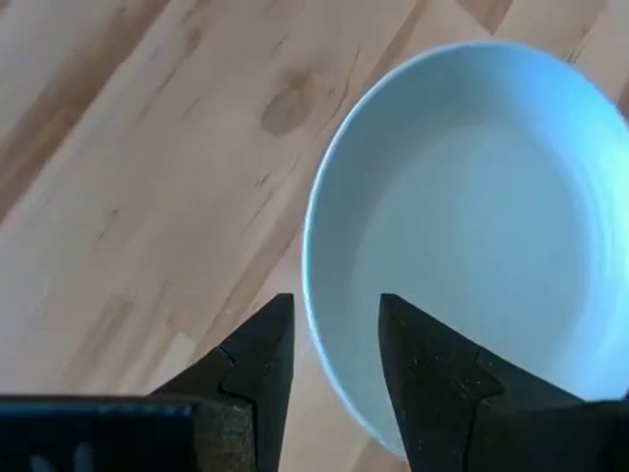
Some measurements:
Input: How much distance separates the camera from the spot at pixel x=292, y=165?
Output: 19.2 cm
Input: Let me know the depth of the spot at pixel x=185, y=30.
Output: 17.8 cm
Input: What's the range from the camera to the spot at pixel x=624, y=380?
Output: 21.6 cm
Input: What depth does the camera see the spot at pixel x=8, y=135 at?
Output: 15.7 cm
Input: Please determine how far apart the spot at pixel x=467, y=447 and the spot at pixel x=194, y=357 are.
Output: 13.8 cm
Input: In terms of distance to the camera, which is greater: the spot at pixel x=343, y=154 or the spot at pixel x=467, y=447?
Output: the spot at pixel x=343, y=154
